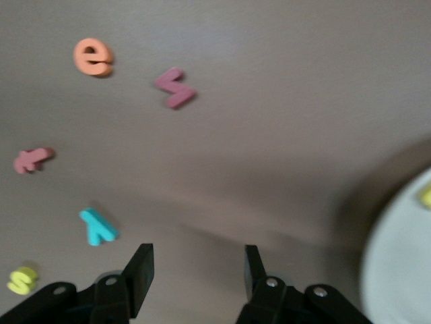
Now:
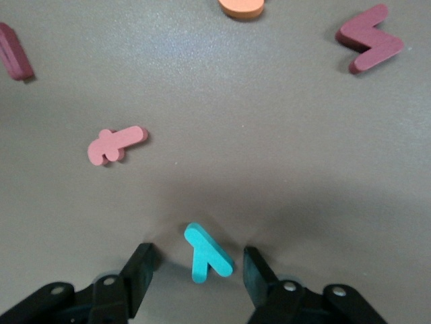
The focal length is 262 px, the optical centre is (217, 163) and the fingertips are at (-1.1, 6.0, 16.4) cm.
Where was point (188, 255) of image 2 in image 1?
[83, 228]
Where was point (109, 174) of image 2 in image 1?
[31, 178]
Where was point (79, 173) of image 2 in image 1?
[12, 178]
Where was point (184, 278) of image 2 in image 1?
[83, 243]
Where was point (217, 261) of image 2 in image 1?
[103, 231]
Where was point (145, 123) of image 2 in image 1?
[51, 144]
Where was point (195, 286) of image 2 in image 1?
[94, 248]
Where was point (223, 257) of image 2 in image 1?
[107, 229]
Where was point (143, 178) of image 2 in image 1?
[53, 180]
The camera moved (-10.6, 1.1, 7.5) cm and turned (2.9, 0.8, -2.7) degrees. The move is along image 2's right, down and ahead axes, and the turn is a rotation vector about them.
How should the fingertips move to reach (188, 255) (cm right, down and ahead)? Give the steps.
Match in image 1: (83, 228)
Lens distortion: small
With the camera's turn undone = (83, 228) rotated by (-2.9, -0.8, 2.7) degrees = (73, 236)
Disparity in x = 73 − 188 = -115 px
Pixels from centre = 73 − 217 = -144 px
Depth = (focal length × move right − pixels from centre × move ahead) / disparity = (262 × (-10.6) − (-144) × 7.5) / (-115) = (-2777.2 − (-1080)) / (-115) = -1697.2 / (-115) = 14.8 cm
Right of the camera = (x − centre x) × depth / focal length = (188 − 217) × 14.8 / 262 = -1.6 cm
Down from the camera = (y − centre y) × depth / focal length = (255 − 163) × 14.8 / 262 = 5.2 cm
From the fingertips = (right, down, depth) − fingertips = (-1.6, 5.2, 14.8) − (-1.1, 6.0, 16.4) = (-0.5, -0.8, -1.6) cm
Would the fingertips close on that exact spot? yes
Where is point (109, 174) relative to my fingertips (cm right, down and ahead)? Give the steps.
Match in image 1: (31, 178)
Lens distortion: small
With the camera's turn undone = (31, 178) rotated by (-2.9, -0.8, 2.7) degrees = (24, 183)
Disparity in x = 24 − 109 = -85 px
Pixels from centre = 24 − 217 = -193 px
Depth = (focal length × move right − pixels from centre × move ahead) / disparity = (262 × (-10.6) − (-193) × 7.5) / (-85) = (-2777.2 − (-1447.5)) / (-85) = -1329.7 / (-85) = 15.6 cm
Right of the camera = (x − centre x) × depth / focal length = (109 − 217) × 15.6 / 262 = -6.4 cm
Down from the camera = (y − centre y) × depth / focal length = (174 − 163) × 15.6 / 262 = 0.7 cm
From the fingertips = (right, down, depth) − fingertips = (-6.4, 0.7, 15.6) − (-1.1, 6.0, 16.4) = (-5.3, -5.3, -0.8) cm
Would the fingertips close on that exact spot? no
